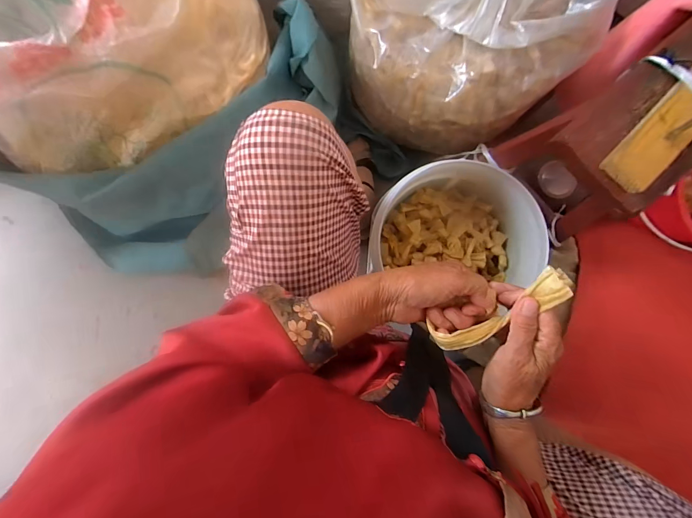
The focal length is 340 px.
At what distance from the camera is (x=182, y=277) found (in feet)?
2.587

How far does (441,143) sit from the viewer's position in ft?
2.038

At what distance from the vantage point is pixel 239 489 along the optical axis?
175 mm

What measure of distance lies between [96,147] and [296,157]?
1.295ft

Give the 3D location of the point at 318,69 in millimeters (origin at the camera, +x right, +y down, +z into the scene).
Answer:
(-47, -328, 599)

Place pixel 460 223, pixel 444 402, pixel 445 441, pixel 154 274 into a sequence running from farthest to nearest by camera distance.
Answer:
pixel 154 274, pixel 460 223, pixel 444 402, pixel 445 441

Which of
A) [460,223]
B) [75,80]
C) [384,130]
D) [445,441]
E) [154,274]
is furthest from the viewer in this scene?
[154,274]

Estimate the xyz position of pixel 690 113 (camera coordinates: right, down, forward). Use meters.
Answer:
(0.330, -0.140, 0.321)

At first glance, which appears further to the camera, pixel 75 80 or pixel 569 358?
pixel 569 358

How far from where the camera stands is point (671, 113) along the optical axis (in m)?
0.337

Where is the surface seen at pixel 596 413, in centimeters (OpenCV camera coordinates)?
(53.6, 33.0, 71.8)

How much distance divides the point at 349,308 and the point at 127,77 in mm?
452

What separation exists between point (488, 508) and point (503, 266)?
49.0 cm

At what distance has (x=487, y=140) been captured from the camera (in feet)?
1.954

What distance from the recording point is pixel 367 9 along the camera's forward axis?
0.544 metres

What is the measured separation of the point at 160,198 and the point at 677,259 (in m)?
0.951

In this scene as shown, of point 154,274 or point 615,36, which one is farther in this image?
point 154,274

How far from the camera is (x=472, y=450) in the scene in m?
0.289

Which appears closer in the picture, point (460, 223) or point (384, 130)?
point (460, 223)

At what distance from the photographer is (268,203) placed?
1.080 feet

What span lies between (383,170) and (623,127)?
47.5 cm

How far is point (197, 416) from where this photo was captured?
8.62 inches

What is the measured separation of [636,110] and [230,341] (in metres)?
0.465
